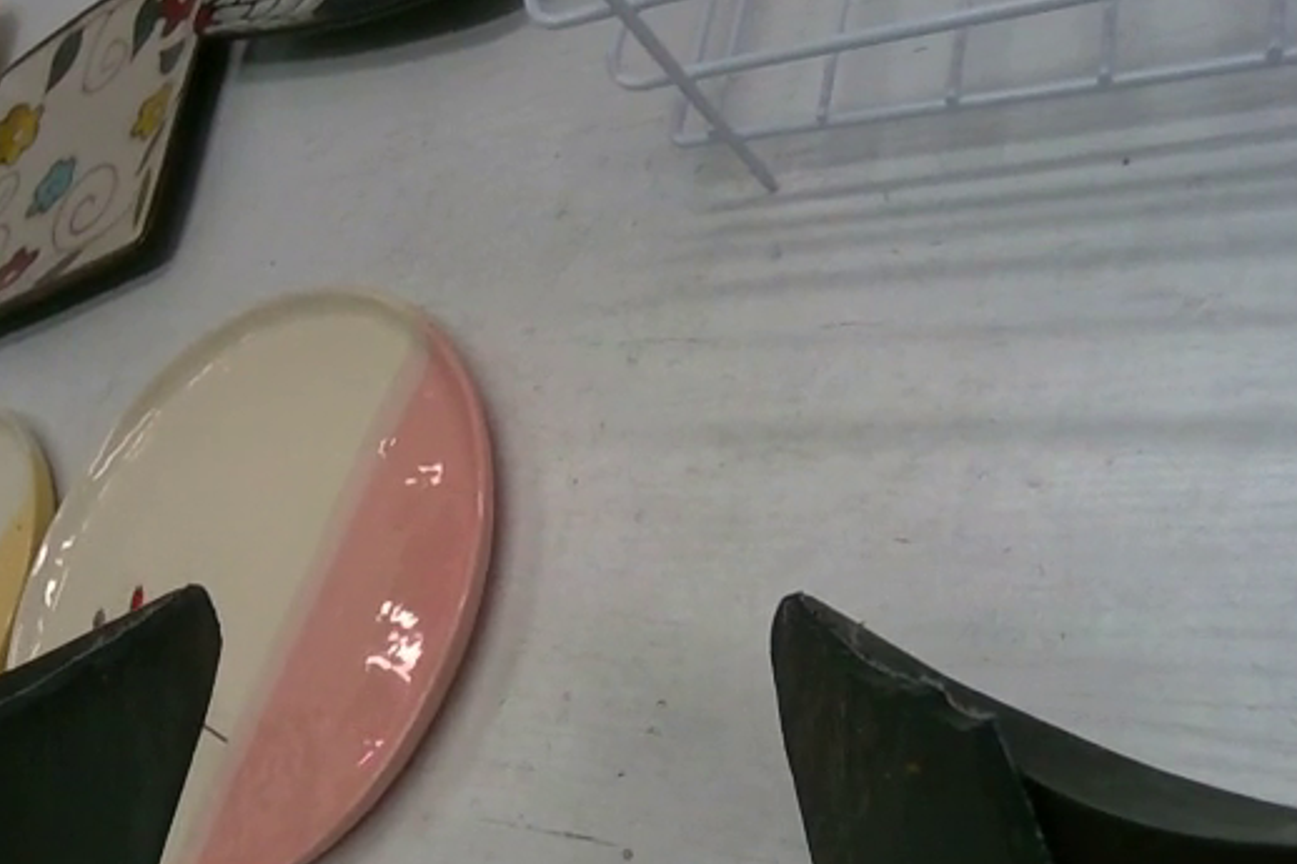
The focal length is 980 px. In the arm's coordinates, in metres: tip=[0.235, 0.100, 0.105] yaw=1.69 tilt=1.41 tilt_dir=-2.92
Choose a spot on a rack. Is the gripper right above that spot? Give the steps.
Rack: pixel (792, 8)
Where the gripper would land: (725, 747)
Offset right in the image ≈ 0.043 m
Offset up in the image ≈ 0.216 m
Image right, in the arm's axes = (cos(yaw), sin(yaw)) = (cos(1.69), sin(1.69)) = (-0.119, 0.993)
Image up, in the arm's axes = (-sin(yaw), cos(yaw)) = (-0.993, -0.119)
Move = offset right × image right + offset up × image up = 0.043 × (-0.119, 0.993) + 0.216 × (-0.993, -0.119) = (-0.220, 0.017) m
Goal = tip + move = (0.235, 0.100) + (-0.220, 0.017) = (0.015, 0.117) m
Distance to move = √((-0.220)² + 0.017²) = 0.221 m
Lined up (within 0.02 m)? 0.221 ≥ 0.02, so no
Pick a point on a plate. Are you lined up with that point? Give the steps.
Plate: pixel (301, 472)
Where the gripper would land: (725, 747)
Offset right in the image ≈ -0.141 m
Offset up in the image ≈ 0.110 m
Image right, in the arm's axes = (cos(yaw), sin(yaw)) = (cos(1.69), sin(1.69)) = (-0.119, 0.993)
Image up, in the arm's axes = (-sin(yaw), cos(yaw)) = (-0.993, -0.119)
Move = offset right × image right + offset up × image up = -0.141 × (-0.119, 0.993) + 0.110 × (-0.993, -0.119) = (-0.092, -0.153) m
Goal = tip + move = (0.235, 0.100) + (-0.092, -0.153) = (0.143, -0.053) m
Distance to move = √((-0.092)² + (-0.153)²) = 0.179 m
Lined up (within 0.02 m)? 0.179 ≥ 0.02, so no
